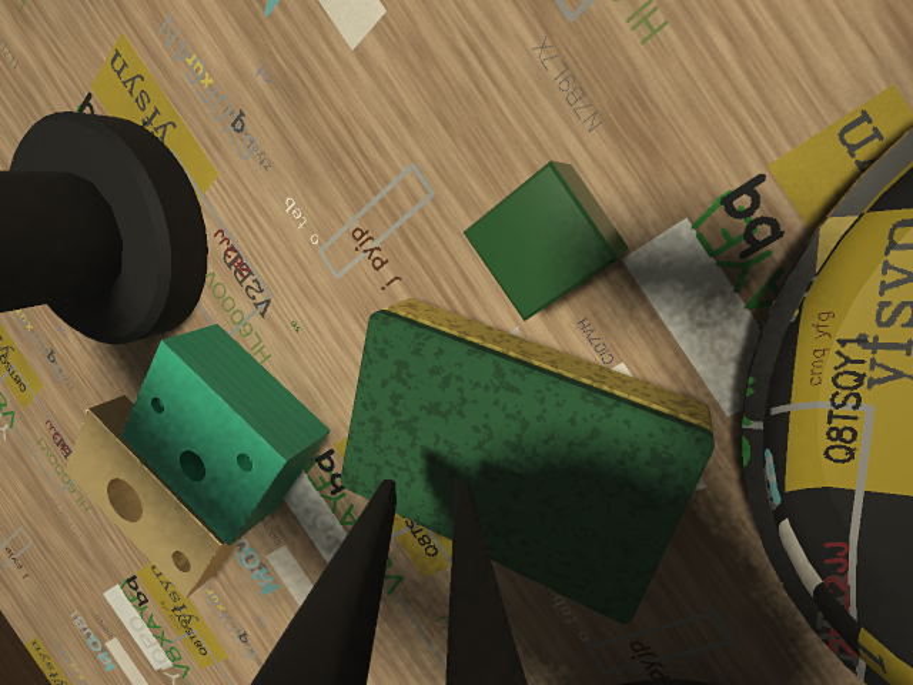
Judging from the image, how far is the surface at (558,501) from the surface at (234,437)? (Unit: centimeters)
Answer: 11.8 centimetres.
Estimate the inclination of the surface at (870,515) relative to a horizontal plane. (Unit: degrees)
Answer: 0 degrees.
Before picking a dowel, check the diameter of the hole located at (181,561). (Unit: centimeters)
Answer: 1.1 centimetres.
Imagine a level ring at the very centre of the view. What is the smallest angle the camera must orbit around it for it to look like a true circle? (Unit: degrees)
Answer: 27 degrees.
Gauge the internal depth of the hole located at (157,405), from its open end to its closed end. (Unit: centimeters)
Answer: 0.3 centimetres.
